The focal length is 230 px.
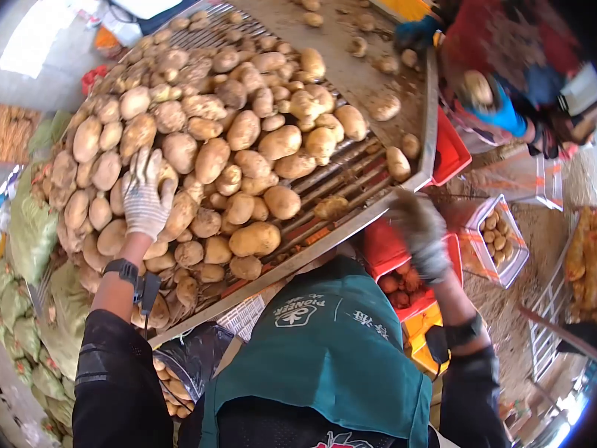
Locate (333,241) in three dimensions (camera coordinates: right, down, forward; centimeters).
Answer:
(6.8, 3.3, 44.0)

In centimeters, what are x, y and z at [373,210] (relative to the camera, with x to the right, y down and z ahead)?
(14.5, -2.6, 42.9)

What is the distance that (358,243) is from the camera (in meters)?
1.029

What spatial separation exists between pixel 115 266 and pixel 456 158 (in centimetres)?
95.3

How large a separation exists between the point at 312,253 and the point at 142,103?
447 millimetres

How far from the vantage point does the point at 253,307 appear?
1.168 m

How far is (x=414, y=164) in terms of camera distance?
1.431ft

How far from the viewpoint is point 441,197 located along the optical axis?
1134 millimetres

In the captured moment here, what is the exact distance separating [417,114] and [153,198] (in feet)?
2.009

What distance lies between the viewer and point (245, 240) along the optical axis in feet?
1.407

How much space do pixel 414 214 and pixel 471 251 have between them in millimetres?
578

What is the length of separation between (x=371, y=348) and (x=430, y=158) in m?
0.391

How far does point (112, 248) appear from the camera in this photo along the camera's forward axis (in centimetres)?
33.9

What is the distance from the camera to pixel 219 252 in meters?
0.455

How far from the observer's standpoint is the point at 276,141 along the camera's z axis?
40.9cm

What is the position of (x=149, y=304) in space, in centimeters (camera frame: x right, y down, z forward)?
(-23.4, 12.7, 29.0)

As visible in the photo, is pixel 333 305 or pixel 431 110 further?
pixel 431 110

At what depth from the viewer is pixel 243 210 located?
1.366 feet

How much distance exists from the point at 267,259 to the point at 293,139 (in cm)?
26.1
